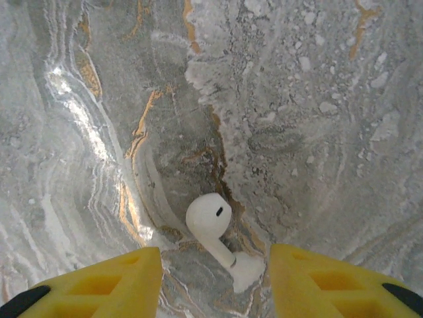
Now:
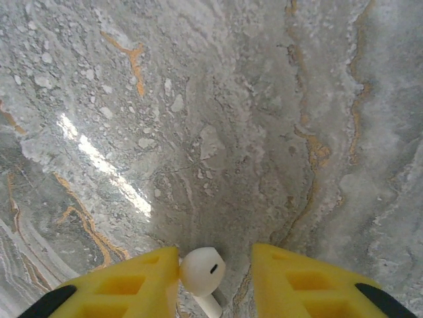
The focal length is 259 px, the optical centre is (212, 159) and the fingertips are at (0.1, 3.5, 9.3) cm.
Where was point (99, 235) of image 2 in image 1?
[224, 185]
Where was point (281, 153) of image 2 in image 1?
out of view
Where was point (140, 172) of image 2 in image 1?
[305, 134]
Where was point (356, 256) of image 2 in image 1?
out of view
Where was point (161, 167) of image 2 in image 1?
[328, 136]
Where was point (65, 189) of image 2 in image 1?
[213, 128]
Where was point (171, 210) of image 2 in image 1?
[314, 179]
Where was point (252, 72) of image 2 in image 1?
out of view
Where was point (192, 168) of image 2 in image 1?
[356, 146]
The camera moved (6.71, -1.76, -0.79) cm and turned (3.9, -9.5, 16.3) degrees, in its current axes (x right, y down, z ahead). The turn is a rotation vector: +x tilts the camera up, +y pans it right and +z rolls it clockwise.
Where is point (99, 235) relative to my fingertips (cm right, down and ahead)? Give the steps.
Match in image 1: (224, 185)
Lens distortion: small
Without the rotation = (224, 185) rotated by (-3.9, 9.5, -16.3) degrees = (277, 193)
Disparity in x = 277 − 99 = 178 px
Pixels from centre = 277 − 212 = 65 px
Depth = (focal length × move right − pixels from centre × move ahead) / disparity = (259 × 6.71 − 65 × (-0.79)) / 178 = (1737.89 − (-51.35)) / 178 = 1789.24 / 178 = 10.1 cm
Right of the camera = (x − centre x) × depth / focal length = (99 − 212) × 10.1 / 259 = -4.4 cm
Down from the camera = (y − centre y) × depth / focal length = (235 − 159) × 10.1 / 259 = 3.0 cm
From the fingertips = (right, down, depth) − fingertips = (-4.4, 3.0, 10.1) − (0.1, 3.5, 9.3) = (-4.5, -0.5, 0.8) cm
Would the fingertips close on that exact spot? maybe
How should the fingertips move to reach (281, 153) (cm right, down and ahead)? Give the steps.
Match in image 1: out of view, so can't triangulate
Depth ≈ 8.1 cm
Right of the camera = (x − centre x) × depth / focal length = (281 − 212) × 8.1 / 259 = 2.2 cm
Down from the camera = (y − centre y) × depth / focal length = (153 − 159) × 8.1 / 259 = -0.2 cm
From the fingertips = (right, down, depth) − fingertips = (2.2, -0.2, 8.1) − (0.1, 3.5, 9.3) = (2.1, -3.7, -1.2) cm
Would the fingertips close on that exact spot? no
